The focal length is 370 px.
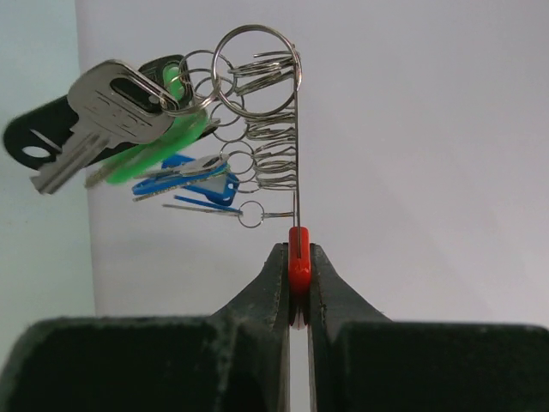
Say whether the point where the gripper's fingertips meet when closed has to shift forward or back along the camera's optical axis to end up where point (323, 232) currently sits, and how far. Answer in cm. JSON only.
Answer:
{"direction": "forward", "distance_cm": 46.9}

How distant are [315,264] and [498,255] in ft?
1.84

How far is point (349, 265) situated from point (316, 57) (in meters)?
0.36

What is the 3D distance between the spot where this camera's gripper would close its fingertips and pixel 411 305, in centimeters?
50.2

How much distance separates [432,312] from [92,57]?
769mm

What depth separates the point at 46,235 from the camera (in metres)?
0.59

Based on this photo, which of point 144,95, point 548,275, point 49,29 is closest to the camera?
point 144,95

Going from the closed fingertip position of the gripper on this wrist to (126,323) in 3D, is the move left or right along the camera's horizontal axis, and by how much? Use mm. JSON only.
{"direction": "left", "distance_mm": 25}

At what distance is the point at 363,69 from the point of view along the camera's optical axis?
2.039ft

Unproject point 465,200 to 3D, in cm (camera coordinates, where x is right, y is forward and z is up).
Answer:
(30.7, 57.0, 0.9)

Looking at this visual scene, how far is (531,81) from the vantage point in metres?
0.56

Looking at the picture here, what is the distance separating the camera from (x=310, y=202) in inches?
24.63

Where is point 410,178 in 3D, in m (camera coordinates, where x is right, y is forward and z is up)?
(0.224, 0.592, 0.046)

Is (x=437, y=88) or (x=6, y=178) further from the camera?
(x=437, y=88)

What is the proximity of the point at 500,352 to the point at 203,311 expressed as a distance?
655 mm

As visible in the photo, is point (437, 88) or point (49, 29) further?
point (49, 29)

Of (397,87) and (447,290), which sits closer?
(447,290)

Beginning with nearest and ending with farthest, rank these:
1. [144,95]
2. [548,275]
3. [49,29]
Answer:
[144,95] → [548,275] → [49,29]

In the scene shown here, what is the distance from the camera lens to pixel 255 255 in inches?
25.18

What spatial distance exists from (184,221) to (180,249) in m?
0.05

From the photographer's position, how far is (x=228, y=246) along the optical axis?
0.65 metres

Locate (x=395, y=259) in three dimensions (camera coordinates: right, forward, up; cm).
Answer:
(19.9, 58.9, -8.7)

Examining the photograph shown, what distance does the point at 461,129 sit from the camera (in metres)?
0.58

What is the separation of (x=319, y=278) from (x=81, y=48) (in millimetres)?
805

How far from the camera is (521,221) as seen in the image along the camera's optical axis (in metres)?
0.55

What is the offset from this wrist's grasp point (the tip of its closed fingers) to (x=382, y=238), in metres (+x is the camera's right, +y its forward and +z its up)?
(0.167, 0.447, -0.035)

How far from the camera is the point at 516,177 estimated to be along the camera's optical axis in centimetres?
55.6
